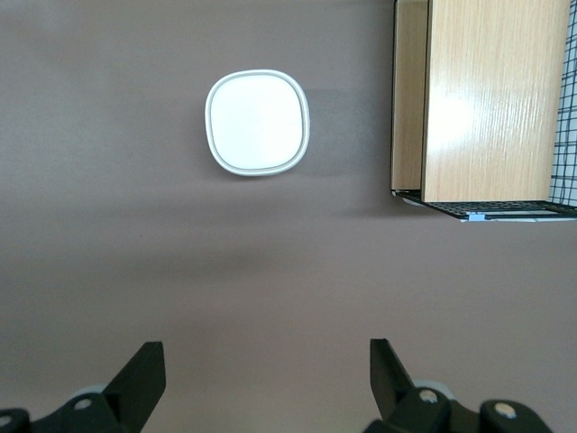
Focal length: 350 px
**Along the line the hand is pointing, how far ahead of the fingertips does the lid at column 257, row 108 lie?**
Around 0.302 m

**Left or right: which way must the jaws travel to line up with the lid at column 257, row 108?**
Left

